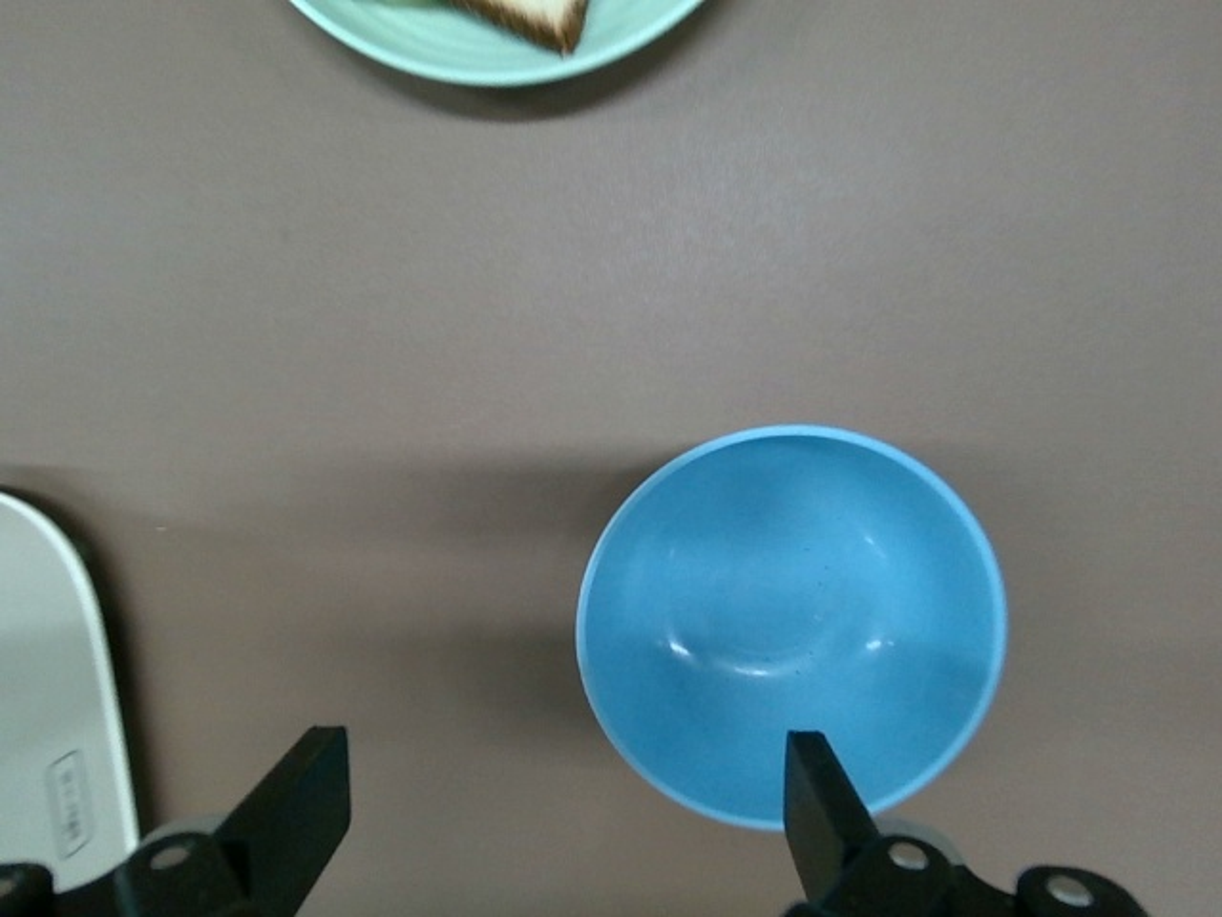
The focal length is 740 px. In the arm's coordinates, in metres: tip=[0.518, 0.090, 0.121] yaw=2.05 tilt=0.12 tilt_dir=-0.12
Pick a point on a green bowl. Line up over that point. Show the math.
Green bowl: at (430, 39)
Where the gripper would land: (603, 608)
Gap right in the image ~ -0.056 m
Gap up in the image ~ 0.187 m
Image right, in the arm's axes = (cos(yaw), sin(yaw)) = (cos(2.05), sin(2.05)) = (-0.461, 0.887)
Image up, in the arm's axes = (-sin(yaw), cos(yaw)) = (-0.887, -0.461)
Move = gap right * image right + gap up * image up = -0.056 * (-0.461, 0.887) + 0.187 * (-0.887, -0.461) = (-0.140, -0.136) m
New position = tip + move = (0.518, 0.090) + (-0.140, -0.136) = (0.378, -0.046) m
Length of the move = sqrt((-0.140)**2 + (-0.136)**2) = 0.195 m
Lined up already (within 0.02 m)? 0.195 >= 0.02, so no
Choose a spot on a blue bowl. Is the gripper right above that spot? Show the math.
Blue bowl: at (795, 577)
Where the gripper would land: (603, 608)
Gap right in the image ~ 0.069 m
Gap up in the image ~ -0.001 m
Image right, in the arm's axes = (cos(yaw), sin(yaw)) = (cos(2.05), sin(2.05)) = (-0.461, 0.887)
Image up, in the arm's axes = (-sin(yaw), cos(yaw)) = (-0.887, -0.461)
Move = gap right * image right + gap up * image up = 0.069 * (-0.461, 0.887) + (-0.001) * (-0.887, -0.461) = (-0.031, 0.062) m
New position = tip + move = (0.518, 0.090) + (-0.031, 0.062) = (0.487, 0.152) m
Length of the move = sqrt((-0.031)**2 + 0.062**2) = 0.069 m
Lined up (within 0.02 m)? 0.069 >= 0.02, so no
